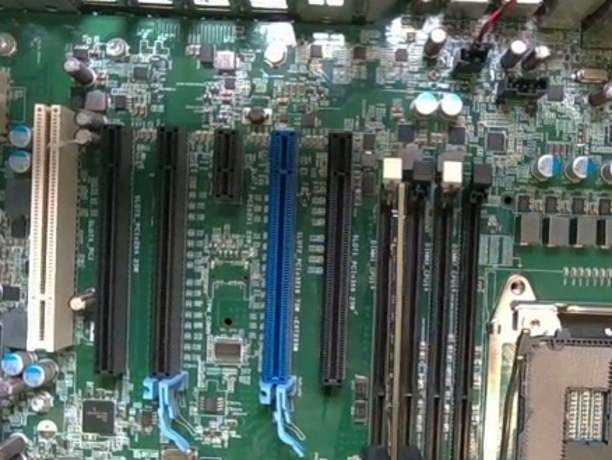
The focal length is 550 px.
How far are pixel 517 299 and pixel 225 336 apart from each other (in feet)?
0.36

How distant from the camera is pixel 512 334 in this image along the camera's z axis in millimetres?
199

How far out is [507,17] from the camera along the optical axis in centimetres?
20.3

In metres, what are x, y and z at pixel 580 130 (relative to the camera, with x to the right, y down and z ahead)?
(0.104, -0.038, 0.201)

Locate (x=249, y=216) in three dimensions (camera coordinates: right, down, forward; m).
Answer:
(-0.021, -0.005, 0.209)

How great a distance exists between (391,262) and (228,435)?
9.0cm

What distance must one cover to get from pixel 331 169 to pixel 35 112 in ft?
0.34

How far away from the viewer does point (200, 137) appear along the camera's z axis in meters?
0.21

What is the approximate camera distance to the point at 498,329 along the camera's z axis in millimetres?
198

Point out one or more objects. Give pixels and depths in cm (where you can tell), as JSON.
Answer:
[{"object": "ram", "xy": [397, 322]}, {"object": "empty processor socket", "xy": [597, 397], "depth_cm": 19.6}]

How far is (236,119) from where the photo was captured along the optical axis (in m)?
0.21

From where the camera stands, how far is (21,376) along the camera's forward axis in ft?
0.68

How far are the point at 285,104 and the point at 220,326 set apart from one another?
0.09 meters

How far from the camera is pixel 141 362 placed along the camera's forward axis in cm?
20.9

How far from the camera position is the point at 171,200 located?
0.683 ft
